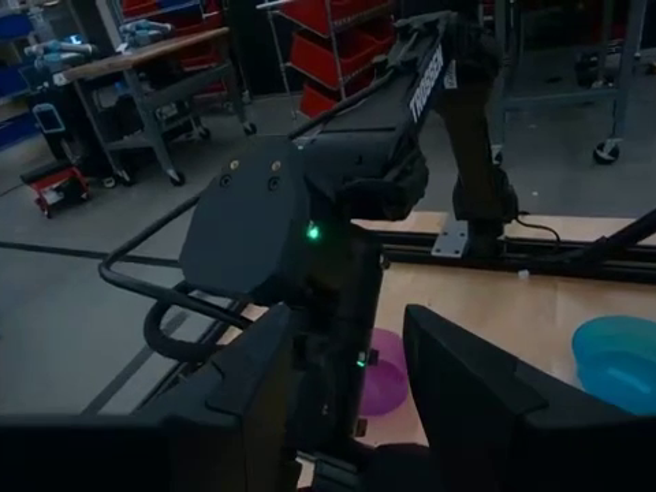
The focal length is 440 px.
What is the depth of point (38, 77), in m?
3.621
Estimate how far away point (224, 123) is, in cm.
492.5
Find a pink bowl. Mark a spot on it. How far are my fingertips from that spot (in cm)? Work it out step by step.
Where the fingertips would meet: at (352, 327), depth ≈ 11.0 cm
Pink bowl: at (386, 381), depth ≈ 55.6 cm
Ahead = object depth - fingertip depth = 55.6 - 11.0 = 44.6 cm
Right of the fingertips ≈ 8.3 cm
Down from the fingertips ≈ 14.7 cm
Straight-line distance = √(ahead² + right² + down²) = √(44.6² + 8.3² + 14.7²) = 47.7 cm
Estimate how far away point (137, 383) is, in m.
1.757
